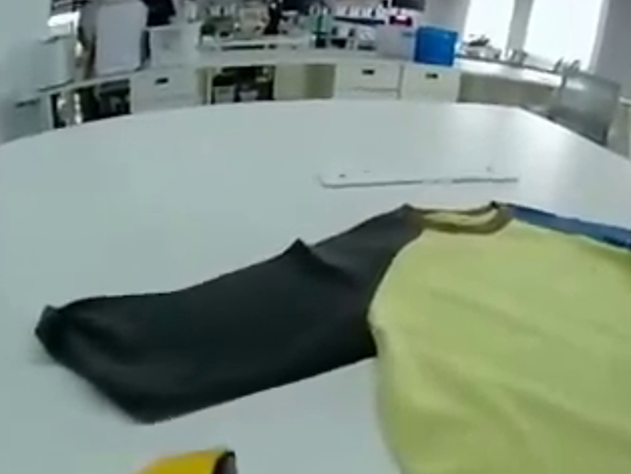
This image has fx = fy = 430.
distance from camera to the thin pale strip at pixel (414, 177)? 57.8 centimetres
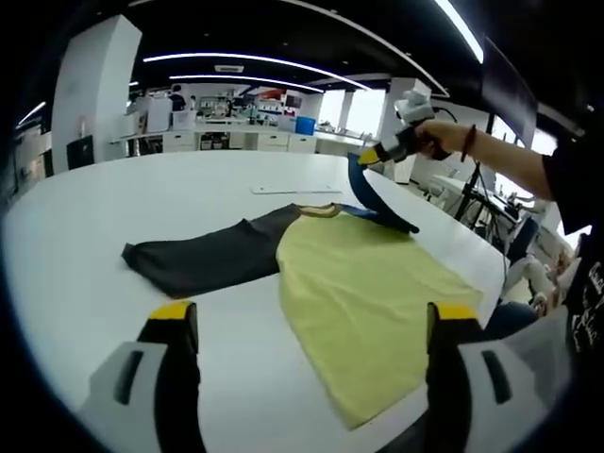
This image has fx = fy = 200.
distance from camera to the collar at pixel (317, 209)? 49.7 centimetres
